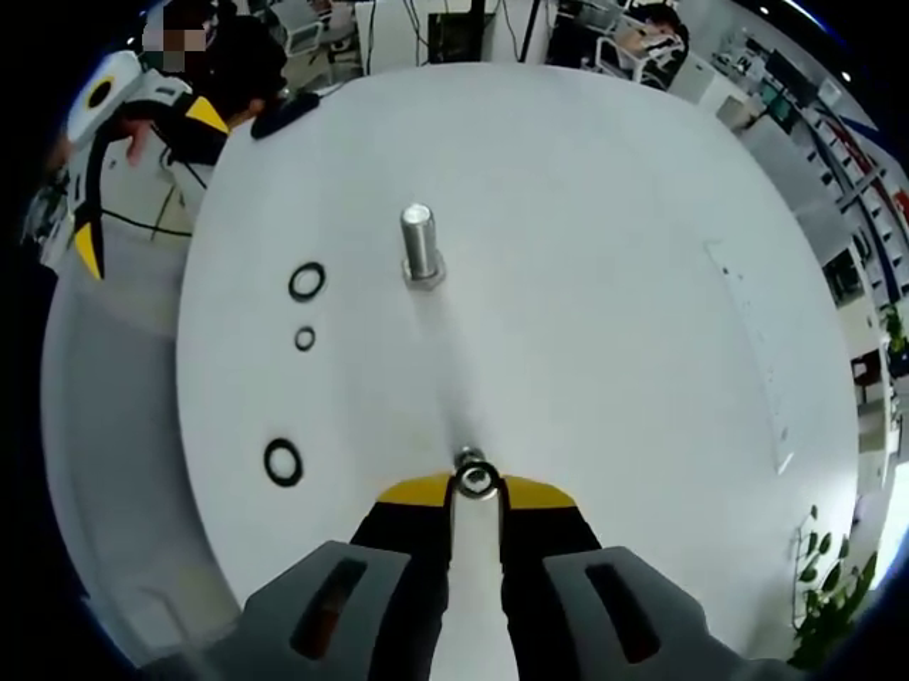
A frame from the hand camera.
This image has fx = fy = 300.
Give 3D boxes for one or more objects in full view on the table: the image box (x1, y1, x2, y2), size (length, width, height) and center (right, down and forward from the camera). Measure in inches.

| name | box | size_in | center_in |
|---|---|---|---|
| silver metal bolt | [401, 203, 445, 291] | [1.0, 0.9, 2.6] | [-0.8, -2.1, 7.3] |

